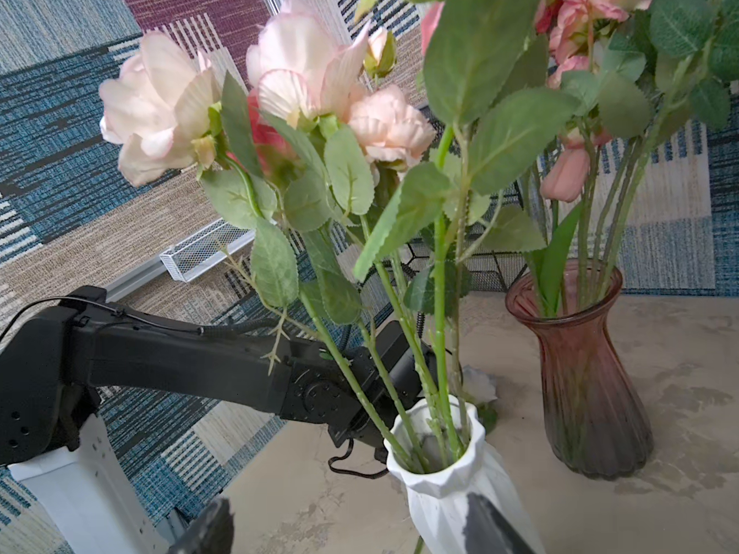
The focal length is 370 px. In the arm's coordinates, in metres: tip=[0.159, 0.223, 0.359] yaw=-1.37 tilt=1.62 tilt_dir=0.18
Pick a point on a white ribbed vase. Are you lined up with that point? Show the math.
White ribbed vase: pixel (449, 501)
Spot straight below the gripper: below the image
Error right in the image ≈ 0.009 m
Error up in the image ≈ 0.105 m
Image right, in the arm's axes = (cos(yaw), sin(yaw)) = (cos(-1.37), sin(-1.37)) = (0.199, -0.980)
Image up, in the arm's axes = (-sin(yaw), cos(yaw)) = (0.980, 0.199)
Move = error right × image right + error up × image up = 0.009 × (0.199, -0.980) + 0.105 × (0.980, 0.199) = (0.105, 0.012) m
Target = tip + move = (0.159, 0.223) + (0.105, 0.012) = (0.264, 0.235) m
Length of the move = √(0.105² + 0.012²) = 0.106 m
Lined up (within 0.02 m)? 0.106 ≥ 0.02, so no
